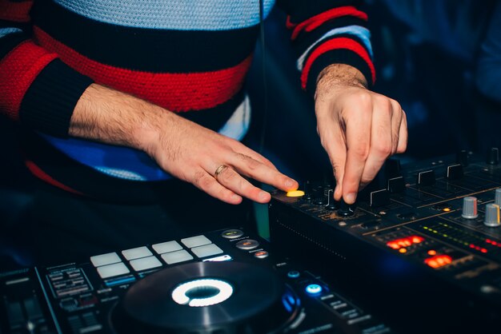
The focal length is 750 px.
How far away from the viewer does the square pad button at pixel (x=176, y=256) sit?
76.0 cm.

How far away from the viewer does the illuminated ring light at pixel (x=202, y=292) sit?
68.9 cm.

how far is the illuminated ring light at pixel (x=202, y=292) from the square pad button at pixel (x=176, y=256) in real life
8.1 cm.

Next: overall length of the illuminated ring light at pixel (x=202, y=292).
5.5 cm.

